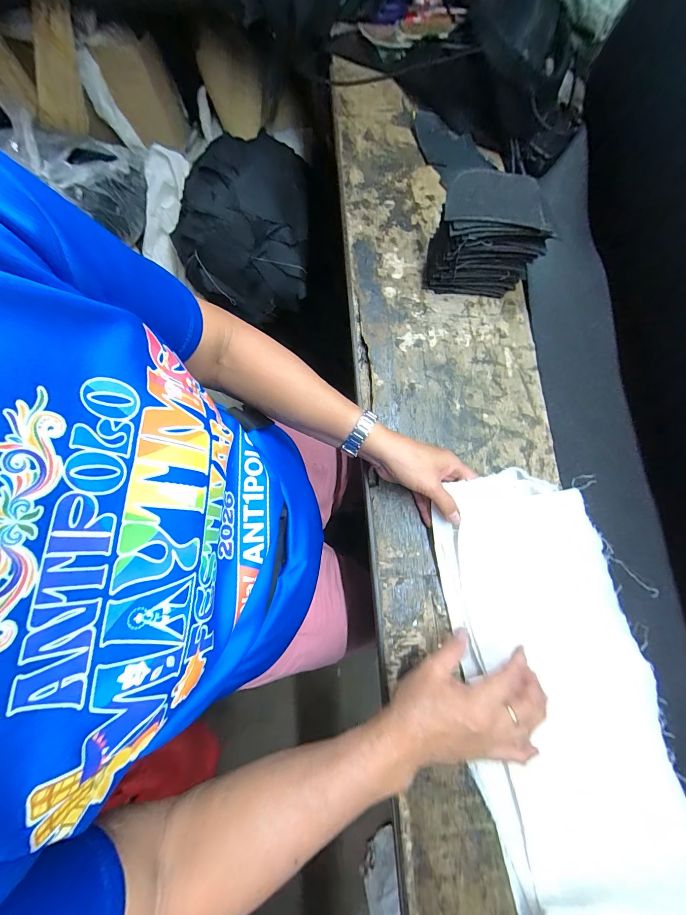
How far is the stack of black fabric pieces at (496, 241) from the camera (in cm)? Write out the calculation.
Edge pixels: (488, 169), (488, 298)
Actual size ≈ 16.5 cm
Size in pixels = 298 − 169 = 129 px
Focal length ≈ 330 px
Distance from the camera = focal length × actual size ÷ size in pixels = 330 × 16.5 ÷ 129 = 42.2 cm
